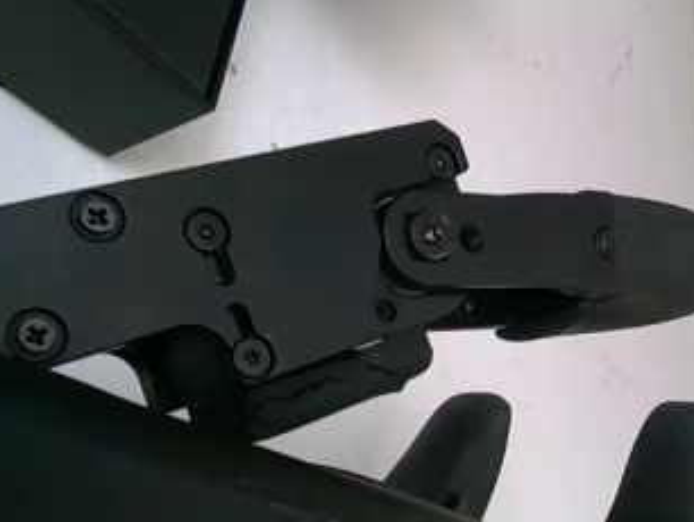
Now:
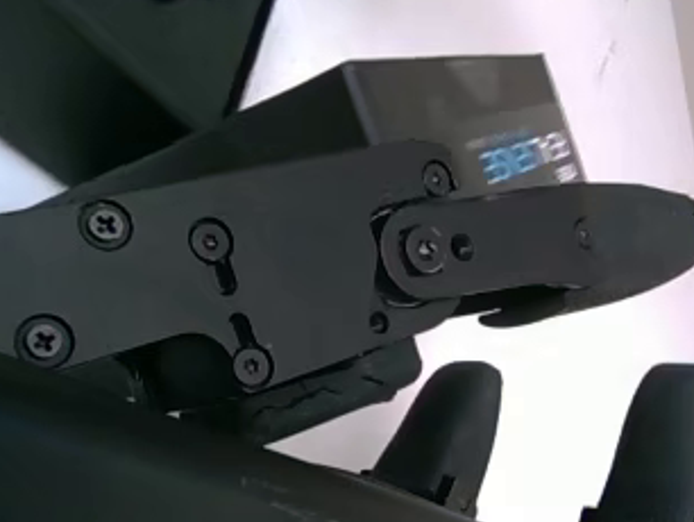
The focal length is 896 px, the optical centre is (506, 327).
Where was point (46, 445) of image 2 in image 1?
on the gripper
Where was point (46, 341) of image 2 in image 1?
on the gripper
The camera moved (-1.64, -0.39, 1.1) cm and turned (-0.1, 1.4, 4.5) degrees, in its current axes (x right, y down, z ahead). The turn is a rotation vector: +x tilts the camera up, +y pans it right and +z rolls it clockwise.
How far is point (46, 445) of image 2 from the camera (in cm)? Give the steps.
Match in image 1: it moves with the camera, so can't triangulate
Depth by eye ≈ 5.5 cm
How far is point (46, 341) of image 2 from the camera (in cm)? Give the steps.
Match in image 1: it moves with the camera, so can't triangulate
Depth by eye ≈ 7.2 cm
